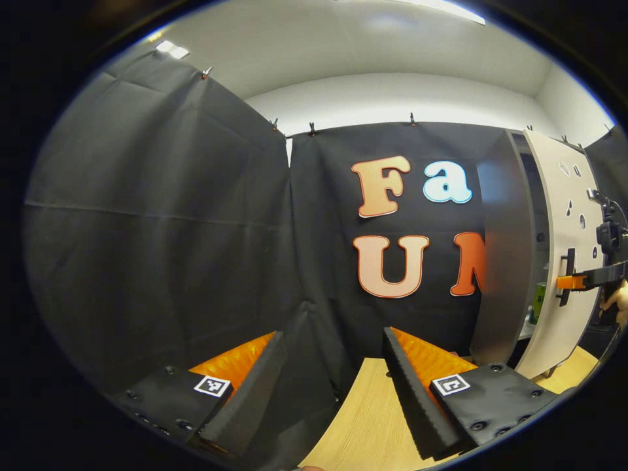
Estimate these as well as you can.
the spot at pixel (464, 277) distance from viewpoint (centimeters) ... 73.0
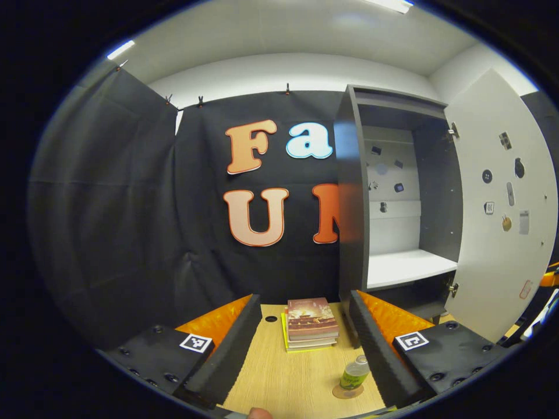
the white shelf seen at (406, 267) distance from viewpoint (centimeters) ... 45.7
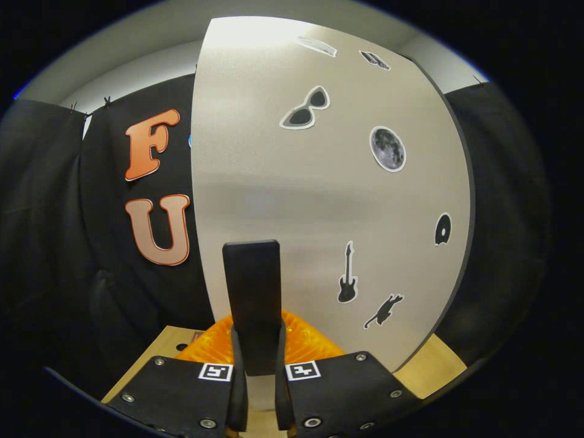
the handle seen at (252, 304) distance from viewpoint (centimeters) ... 9.8
